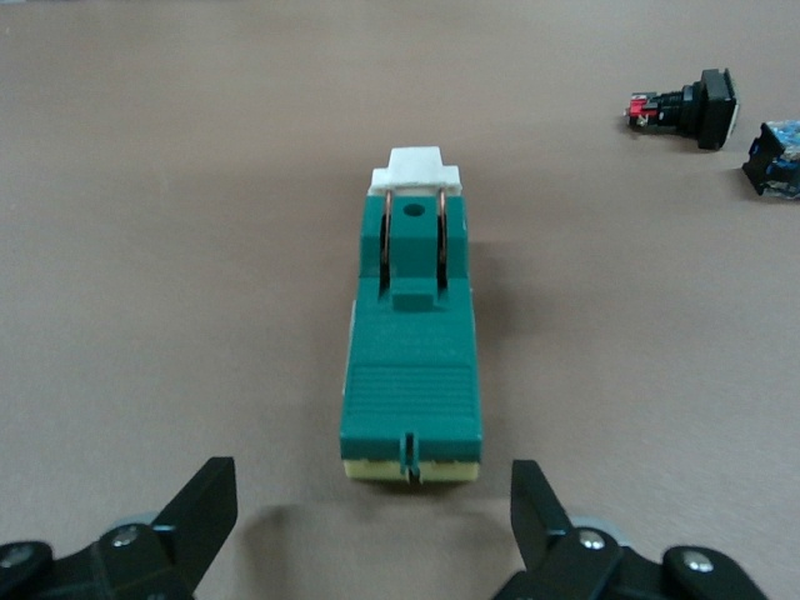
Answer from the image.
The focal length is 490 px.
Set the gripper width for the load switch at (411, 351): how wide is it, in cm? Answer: around 4.4 centimeters
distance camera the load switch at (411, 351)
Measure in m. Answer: around 0.164 meters
